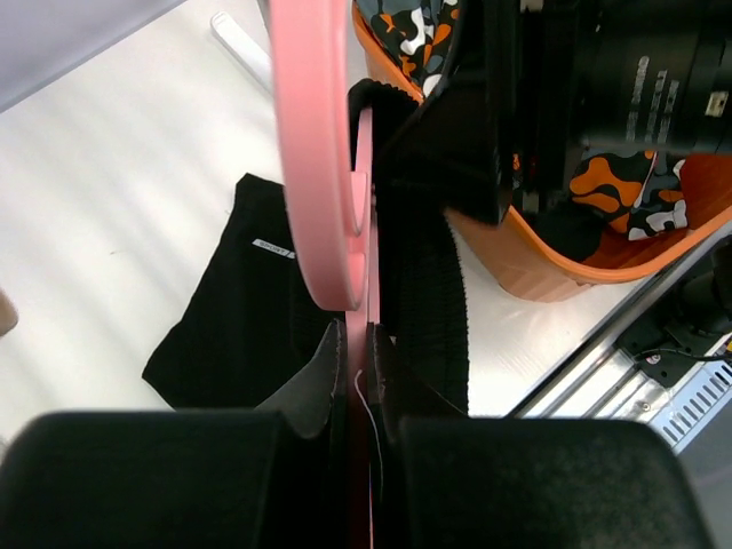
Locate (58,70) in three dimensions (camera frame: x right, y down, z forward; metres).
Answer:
(-0.428, -0.289, 0.611)

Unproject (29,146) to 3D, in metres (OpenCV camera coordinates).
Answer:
(-0.442, -0.172, 0.576)

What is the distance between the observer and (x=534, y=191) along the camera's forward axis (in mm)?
181

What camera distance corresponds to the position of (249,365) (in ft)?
1.584

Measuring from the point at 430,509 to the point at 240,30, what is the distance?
69.9cm

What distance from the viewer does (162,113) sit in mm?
586

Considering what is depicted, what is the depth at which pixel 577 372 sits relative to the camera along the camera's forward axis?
477 mm

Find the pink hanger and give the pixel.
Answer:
(320, 149)

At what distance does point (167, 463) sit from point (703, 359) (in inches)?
22.68

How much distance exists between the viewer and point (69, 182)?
55.9 cm

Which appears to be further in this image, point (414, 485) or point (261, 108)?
point (261, 108)

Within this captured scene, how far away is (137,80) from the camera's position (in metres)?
0.603

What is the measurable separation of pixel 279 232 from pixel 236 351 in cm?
14.5

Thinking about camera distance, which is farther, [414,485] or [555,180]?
[555,180]

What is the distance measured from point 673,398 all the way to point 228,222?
0.533 m

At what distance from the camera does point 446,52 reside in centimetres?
45.6

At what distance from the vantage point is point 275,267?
0.515 metres

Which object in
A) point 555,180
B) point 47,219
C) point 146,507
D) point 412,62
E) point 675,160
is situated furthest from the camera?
point 47,219
